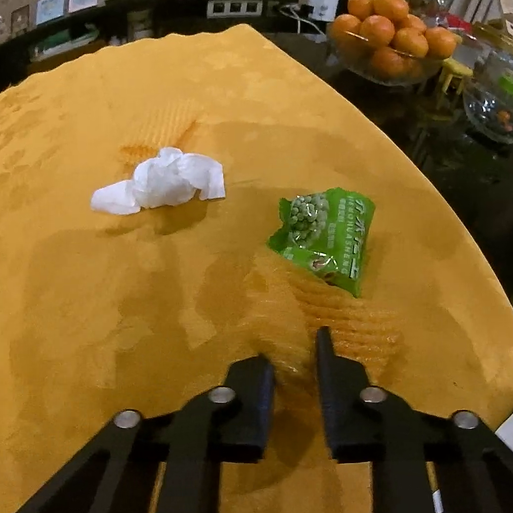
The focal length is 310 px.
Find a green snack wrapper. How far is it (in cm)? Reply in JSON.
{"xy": [328, 236], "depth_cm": 14.9}
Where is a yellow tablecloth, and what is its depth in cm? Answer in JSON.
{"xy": [46, 306], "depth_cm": 12.0}
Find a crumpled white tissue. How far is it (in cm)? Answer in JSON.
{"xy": [162, 181], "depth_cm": 15.5}
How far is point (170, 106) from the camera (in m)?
0.244
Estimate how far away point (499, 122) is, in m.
0.349
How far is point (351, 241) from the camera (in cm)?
14.8
